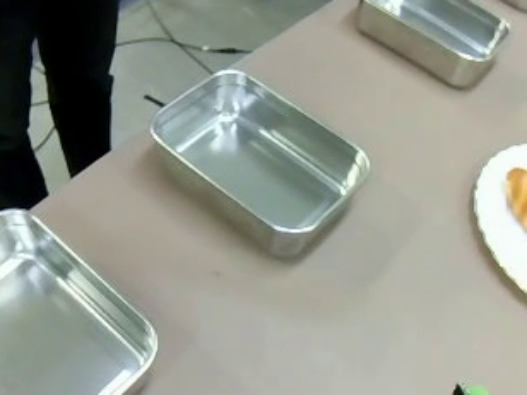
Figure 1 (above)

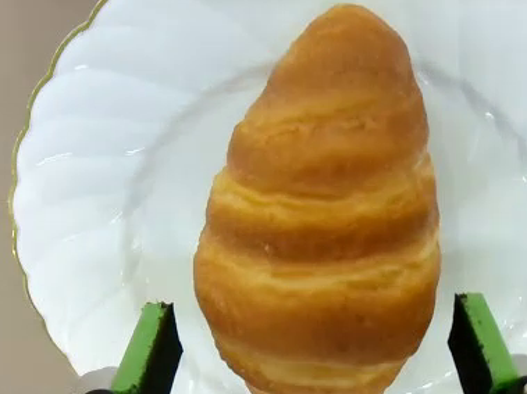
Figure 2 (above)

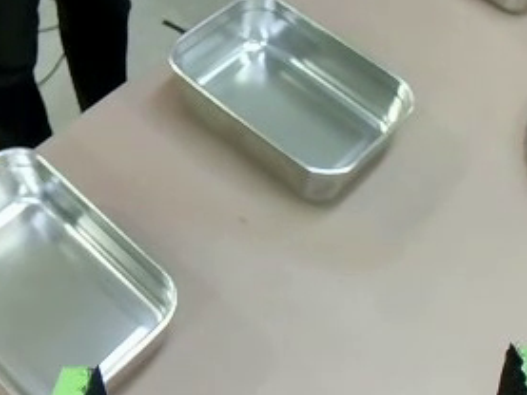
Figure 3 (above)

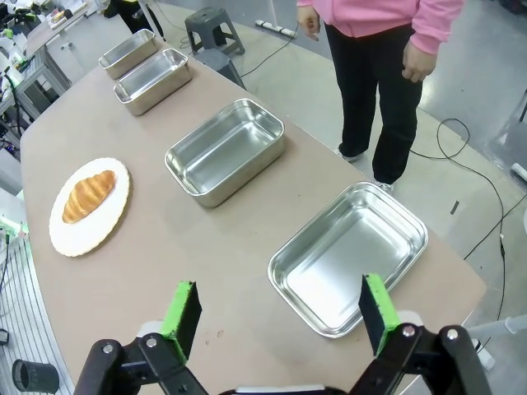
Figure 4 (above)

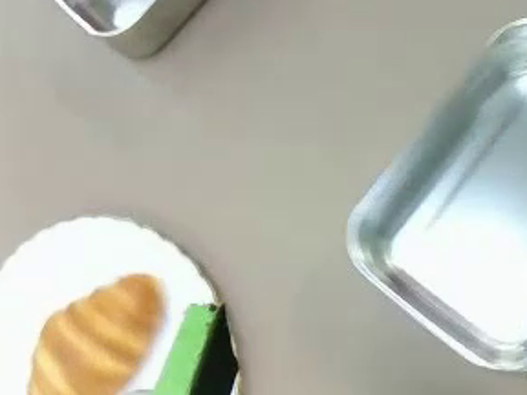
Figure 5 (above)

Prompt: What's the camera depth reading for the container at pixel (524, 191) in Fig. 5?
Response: 15 in.

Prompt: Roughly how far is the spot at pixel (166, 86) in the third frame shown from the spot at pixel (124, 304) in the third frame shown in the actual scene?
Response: 8 in.

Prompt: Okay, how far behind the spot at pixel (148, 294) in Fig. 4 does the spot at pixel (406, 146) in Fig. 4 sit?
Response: 27 in.

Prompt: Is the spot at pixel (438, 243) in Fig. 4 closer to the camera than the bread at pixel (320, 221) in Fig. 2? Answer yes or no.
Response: No.

